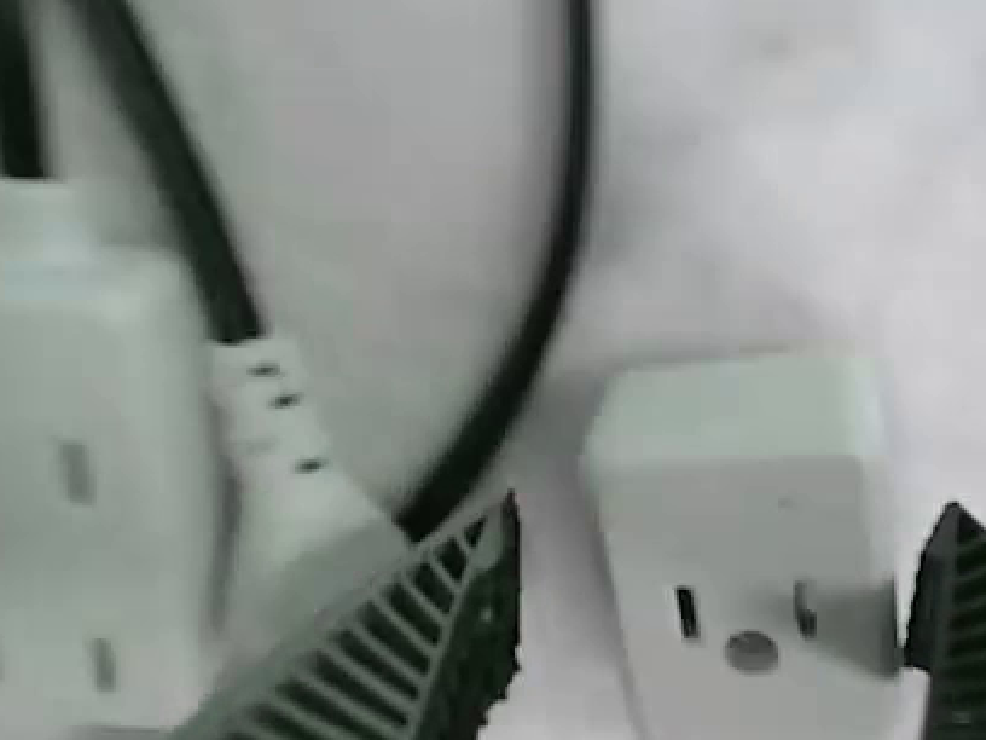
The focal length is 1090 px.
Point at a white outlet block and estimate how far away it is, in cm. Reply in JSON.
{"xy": [30, 361], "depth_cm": 10.7}
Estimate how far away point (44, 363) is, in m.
0.11
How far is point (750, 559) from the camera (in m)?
0.11
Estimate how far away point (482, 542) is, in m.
0.11
